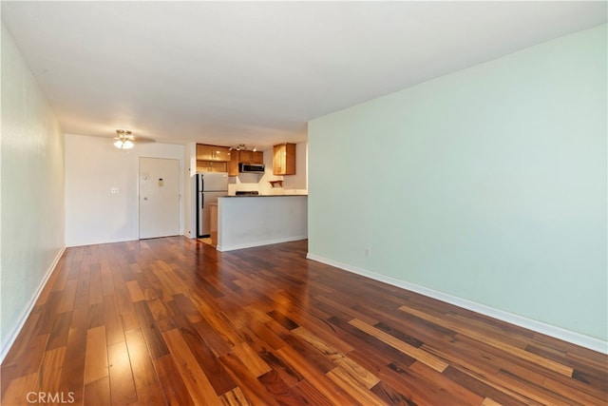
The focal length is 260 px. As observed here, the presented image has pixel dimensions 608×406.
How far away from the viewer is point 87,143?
559cm

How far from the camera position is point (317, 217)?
4.37m

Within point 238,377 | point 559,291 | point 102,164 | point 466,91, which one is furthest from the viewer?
point 102,164

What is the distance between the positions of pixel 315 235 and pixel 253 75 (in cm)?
263

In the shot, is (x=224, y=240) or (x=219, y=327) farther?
(x=224, y=240)

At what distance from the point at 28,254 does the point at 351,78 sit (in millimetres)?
3658

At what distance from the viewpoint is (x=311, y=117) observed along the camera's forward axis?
423cm

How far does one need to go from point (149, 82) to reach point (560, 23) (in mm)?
3639

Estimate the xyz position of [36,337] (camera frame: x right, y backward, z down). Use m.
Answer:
(-2.12, -2.07, 1.06)

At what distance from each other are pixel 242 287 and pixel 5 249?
6.63 ft

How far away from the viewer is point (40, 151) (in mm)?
3061

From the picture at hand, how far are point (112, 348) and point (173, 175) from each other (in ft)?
17.9

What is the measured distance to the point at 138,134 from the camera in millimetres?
5383

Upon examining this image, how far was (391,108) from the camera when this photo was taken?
10.6 ft

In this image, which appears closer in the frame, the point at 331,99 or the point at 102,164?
the point at 331,99

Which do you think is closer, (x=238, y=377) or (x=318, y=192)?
(x=238, y=377)

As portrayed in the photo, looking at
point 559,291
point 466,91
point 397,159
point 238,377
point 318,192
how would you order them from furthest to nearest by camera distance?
point 318,192
point 397,159
point 466,91
point 559,291
point 238,377

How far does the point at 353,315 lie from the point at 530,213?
1783 mm

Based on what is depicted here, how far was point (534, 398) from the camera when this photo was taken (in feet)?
4.92

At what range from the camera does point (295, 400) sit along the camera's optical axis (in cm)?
147

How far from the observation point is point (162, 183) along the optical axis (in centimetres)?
656

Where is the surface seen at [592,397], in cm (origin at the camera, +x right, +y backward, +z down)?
(166, -151, 112)

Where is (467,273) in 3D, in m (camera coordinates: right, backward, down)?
(1.64, -2.62, 0.70)
